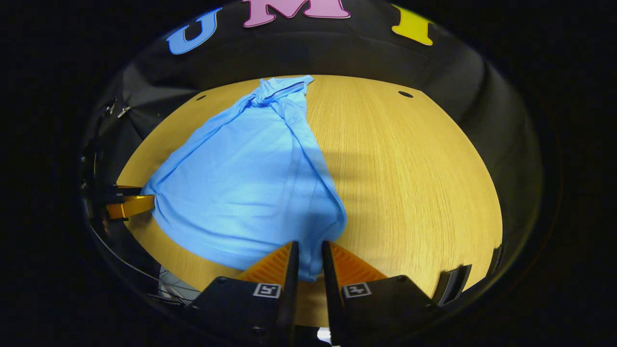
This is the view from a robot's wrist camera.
Question: I'm trying to figure out if pixel <215, 101> or the shirt seen at <246, 183> is closer to the camera. Which?
Answer: That would be the shirt seen at <246, 183>.

Question: Pixel <376, 153> is how far from the camera (meters)? A rough figure will do.
Answer: Estimated at 0.21 metres.

Question: Please report the distance between the lens and the table seen at <414, 178>. I need it in meters. A rough figure will do.
Answer: Somewhere near 0.18 metres.

Question: Tell me how far into the scene pixel <315, 154> sits, measured from the camera. I need it in meters. A rough figure will do.
Answer: It's roughly 0.20 metres from the lens.

Question: If you measured from the camera, how much farther would pixel <384, 110> be than pixel <241, 218> (meters)? A rough figure will do.
Answer: Just about 0.13 metres.

